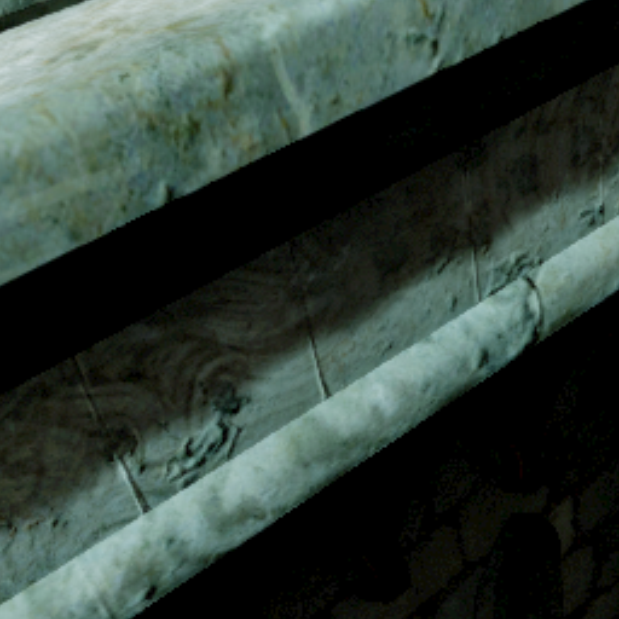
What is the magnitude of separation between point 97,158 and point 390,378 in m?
0.77

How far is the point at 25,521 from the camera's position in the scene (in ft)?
3.66

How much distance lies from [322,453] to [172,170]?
65cm

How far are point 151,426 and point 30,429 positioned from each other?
0.20 meters

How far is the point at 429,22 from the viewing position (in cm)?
112

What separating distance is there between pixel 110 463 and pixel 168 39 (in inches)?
24.1

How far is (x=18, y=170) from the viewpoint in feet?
2.75

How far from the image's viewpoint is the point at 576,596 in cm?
275

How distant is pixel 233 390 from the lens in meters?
1.29

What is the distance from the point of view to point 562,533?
2535 millimetres

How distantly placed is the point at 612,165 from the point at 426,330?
0.55 m

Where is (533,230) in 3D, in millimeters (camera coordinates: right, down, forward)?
(443, -143, 1633)

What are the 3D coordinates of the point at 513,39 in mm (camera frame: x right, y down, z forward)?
(303, -393, 1272)

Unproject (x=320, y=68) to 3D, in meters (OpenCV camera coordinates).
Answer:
(0.01, -0.29, 1.04)

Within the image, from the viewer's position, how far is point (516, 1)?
121 centimetres

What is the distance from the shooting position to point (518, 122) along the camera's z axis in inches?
59.7

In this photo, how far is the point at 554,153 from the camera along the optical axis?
5.26 feet

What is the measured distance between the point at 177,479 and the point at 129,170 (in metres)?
0.57
